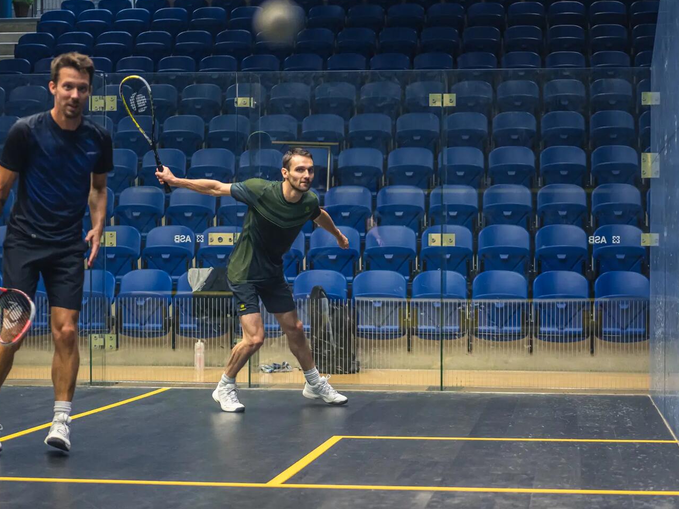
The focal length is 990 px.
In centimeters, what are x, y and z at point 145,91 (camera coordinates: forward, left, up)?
(635, 123, 103)

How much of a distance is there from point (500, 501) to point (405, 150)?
3.30m

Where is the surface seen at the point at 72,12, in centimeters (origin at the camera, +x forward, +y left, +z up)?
(1279, 339, 308)

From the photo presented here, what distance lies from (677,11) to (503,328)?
7.59 ft

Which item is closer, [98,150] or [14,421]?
[98,150]

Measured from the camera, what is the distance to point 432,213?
5.99 meters

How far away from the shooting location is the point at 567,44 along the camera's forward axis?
9.63 m

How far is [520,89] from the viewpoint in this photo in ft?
19.5

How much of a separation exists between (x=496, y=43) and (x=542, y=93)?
13.9ft

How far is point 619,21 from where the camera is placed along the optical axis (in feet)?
33.3

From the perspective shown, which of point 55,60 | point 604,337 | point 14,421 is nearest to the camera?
point 55,60

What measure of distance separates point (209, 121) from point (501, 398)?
2555 mm

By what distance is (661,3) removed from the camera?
494 centimetres

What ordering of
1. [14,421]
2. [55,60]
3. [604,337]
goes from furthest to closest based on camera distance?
1. [604,337]
2. [14,421]
3. [55,60]

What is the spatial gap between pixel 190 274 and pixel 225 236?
0.32 m

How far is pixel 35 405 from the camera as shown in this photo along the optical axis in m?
5.34

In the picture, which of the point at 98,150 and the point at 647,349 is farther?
the point at 647,349

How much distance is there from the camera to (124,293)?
6.36 metres

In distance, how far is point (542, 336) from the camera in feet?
18.9

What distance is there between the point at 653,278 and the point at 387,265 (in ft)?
5.18

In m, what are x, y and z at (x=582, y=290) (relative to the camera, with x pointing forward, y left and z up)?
(5.77, -1.43, -0.21)

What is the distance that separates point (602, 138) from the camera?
583 centimetres

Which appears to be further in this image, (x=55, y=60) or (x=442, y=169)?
(x=442, y=169)
